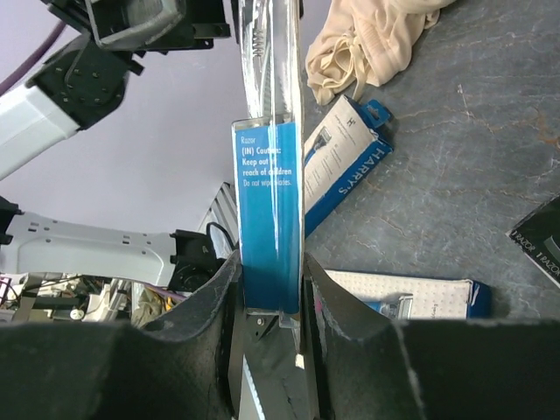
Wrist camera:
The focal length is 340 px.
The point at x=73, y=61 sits 282 millimetres from the camera.
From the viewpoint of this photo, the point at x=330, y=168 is 448 millimetres away.
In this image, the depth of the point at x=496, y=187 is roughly 298 millimetres.
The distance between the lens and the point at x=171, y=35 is 218 millimetres.
